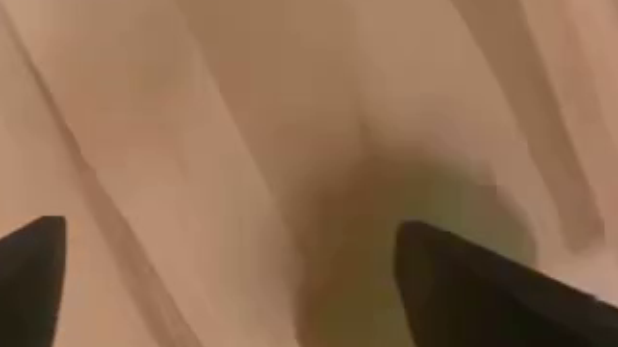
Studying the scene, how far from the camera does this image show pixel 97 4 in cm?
17.5

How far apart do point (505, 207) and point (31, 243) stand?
168mm

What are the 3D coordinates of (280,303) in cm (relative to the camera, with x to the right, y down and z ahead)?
(-1.0, 4.3, 21.2)

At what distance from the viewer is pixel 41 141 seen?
0.595 ft

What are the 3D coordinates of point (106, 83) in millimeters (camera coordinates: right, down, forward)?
(-61, -27, 182)

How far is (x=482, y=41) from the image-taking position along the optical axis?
20.4 cm

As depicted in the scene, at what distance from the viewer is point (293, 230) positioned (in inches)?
8.12

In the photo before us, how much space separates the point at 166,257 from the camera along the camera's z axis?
20.0 centimetres

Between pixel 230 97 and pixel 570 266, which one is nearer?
pixel 230 97

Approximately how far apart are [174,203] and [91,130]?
35 mm

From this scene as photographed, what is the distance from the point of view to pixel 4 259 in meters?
0.08

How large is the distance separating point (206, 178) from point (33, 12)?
7.3 cm

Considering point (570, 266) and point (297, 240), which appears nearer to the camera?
point (297, 240)

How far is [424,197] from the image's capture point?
213mm

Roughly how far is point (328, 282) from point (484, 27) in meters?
0.09

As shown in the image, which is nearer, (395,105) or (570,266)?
(395,105)

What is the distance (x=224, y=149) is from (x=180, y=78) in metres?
0.03

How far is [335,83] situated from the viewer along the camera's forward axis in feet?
0.65

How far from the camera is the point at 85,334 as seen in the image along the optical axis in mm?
200

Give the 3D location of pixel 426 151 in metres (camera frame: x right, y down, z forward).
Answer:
(0.036, -0.007, 0.209)

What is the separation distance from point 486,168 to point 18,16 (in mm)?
154
